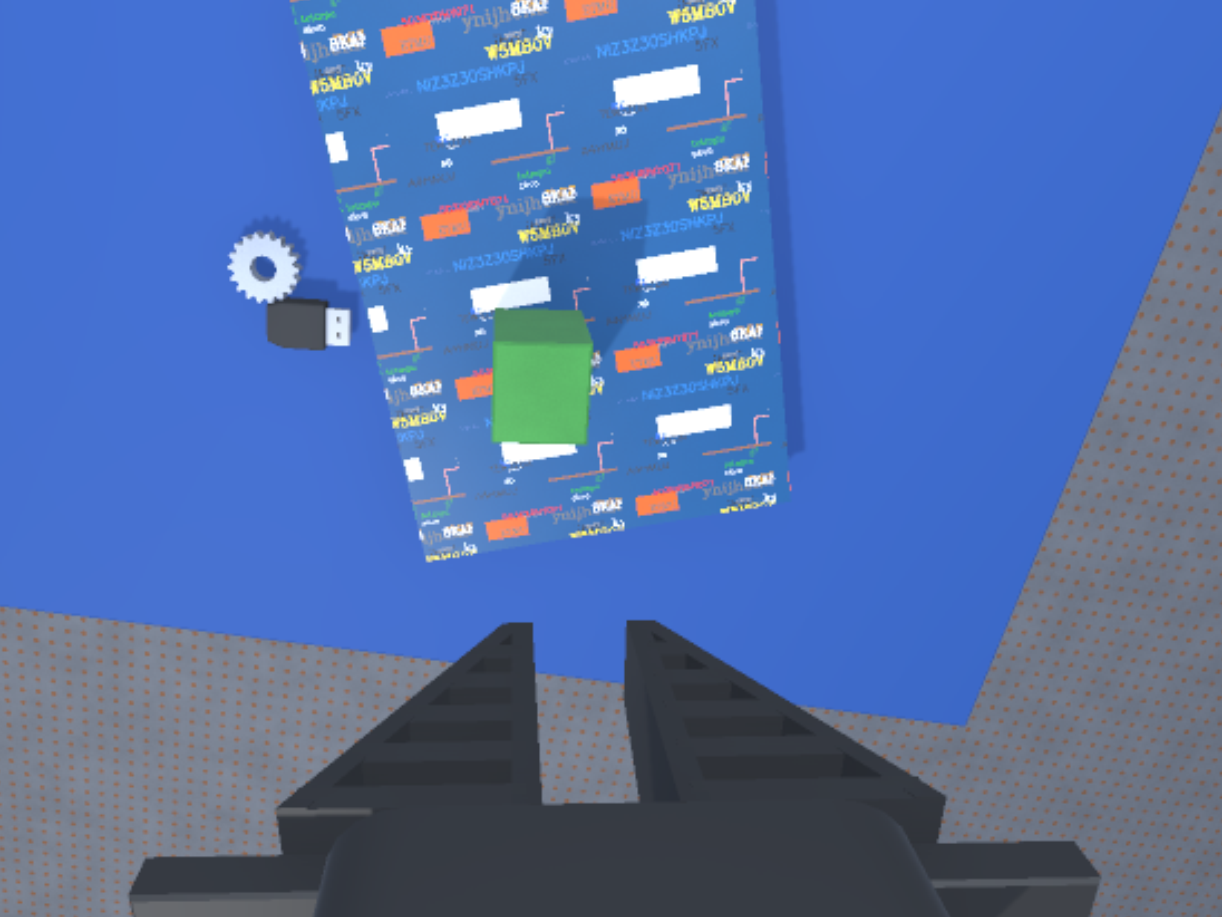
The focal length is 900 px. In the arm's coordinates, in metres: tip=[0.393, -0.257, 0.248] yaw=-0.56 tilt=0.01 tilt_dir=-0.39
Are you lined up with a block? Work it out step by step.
Block: pixel (540, 378)
Going straight down, the gripper lands at: (542, 383)
Gap right in the picture ≈ 0.000 m
Gap up in the picture ≈ 0.002 m
Picture right, in the arm's axes = (cos(yaw), sin(yaw)) = (cos(-0.56), sin(-0.56)) = (0.847, -0.531)
Picture up, in the arm's axes = (-sin(yaw), cos(yaw)) = (0.531, 0.847)
Move = gap right * picture right + gap up * picture up = 0.000 * (0.847, -0.531) + 0.002 * (0.531, 0.847) = (0.001, 0.002) m
Target = tip + move = (0.393, -0.257) + (0.001, 0.002) = (0.394, -0.255) m
Length of the move = sqrt(0.001^2 + 0.002^2) = 0.002 m
Lined up (within 0.02 m)? 0.002 < 0.02, so yes
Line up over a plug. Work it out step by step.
Plug: pixel (308, 324)
Going straight down, the gripper lands at: (542, 383)
Gap right in the picture ≈ -0.086 m
Gap up in the picture ≈ 0.006 m
Picture right, in the arm's axes = (cos(yaw), sin(yaw)) = (cos(-0.56), sin(-0.56)) = (0.847, -0.531)
Picture up, in the arm's axes = (-sin(yaw), cos(yaw)) = (0.531, 0.847)
Move = gap right * picture right + gap up * picture up = -0.086 * (0.847, -0.531) + 0.006 * (0.531, 0.847) = (-0.070, 0.051) m
Target = tip + move = (0.393, -0.257) + (-0.070, 0.051) = (0.323, -0.206) m
Length of the move = sqrt((-0.070)^2 + 0.051^2) = 0.087 m
Already lined up (within 0.02 m)? 0.087 >= 0.02, so no
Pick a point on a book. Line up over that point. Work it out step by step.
Book: pixel (560, 192)
Going straight down, the gripper lands at: (542, 383)
Gap right in the picture ≈ 0.008 m
Gap up in the picture ≈ 0.055 m
Picture right, in the arm's axes = (cos(yaw), sin(yaw)) = (cos(-0.56), sin(-0.56)) = (0.847, -0.531)
Picture up, in the arm's axes = (-sin(yaw), cos(yaw)) = (0.531, 0.847)
Move = gap right * picture right + gap up * picture up = 0.008 * (0.847, -0.531) + 0.055 * (0.531, 0.847) = (0.036, 0.042) m
Target = tip + move = (0.393, -0.257) + (0.036, 0.042) = (0.429, -0.215) m
Length of the move = sqrt(0.036^2 + 0.042^2) = 0.055 m
Already lined up (within 0.02 m)? 0.055 >= 0.02, so no
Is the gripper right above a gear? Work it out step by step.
Gear: pixel (253, 277)
Going straight down, the gripper lands at: (542, 383)
Gap right in the picture ≈ -0.106 m
Gap up in the picture ≈ 0.024 m
Picture right, in the arm's axes = (cos(yaw), sin(yaw)) = (cos(-0.56), sin(-0.56)) = (0.847, -0.531)
Picture up, in the arm's axes = (-sin(yaw), cos(yaw)) = (0.531, 0.847)
Move = gap right * picture right + gap up * picture up = -0.106 * (0.847, -0.531) + 0.024 * (0.531, 0.847) = (-0.077, 0.077) m
Target = tip + move = (0.393, -0.257) + (-0.077, 0.077) = (0.316, -0.180) m
Length of the move = sqrt((-0.077)^2 + 0.077^2) = 0.109 m
Lined up (within 0.02 m)? 0.109 >= 0.02, so no
